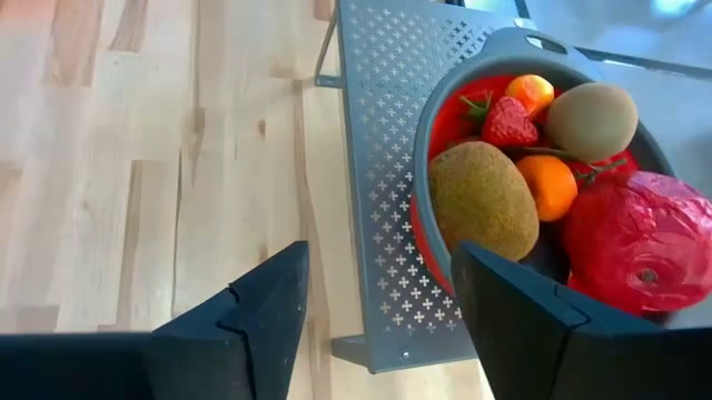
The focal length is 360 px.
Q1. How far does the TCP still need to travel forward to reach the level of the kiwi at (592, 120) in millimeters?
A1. 123 millimetres

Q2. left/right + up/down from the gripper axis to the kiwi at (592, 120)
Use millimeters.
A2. right 133 millimetres; up 23 millimetres

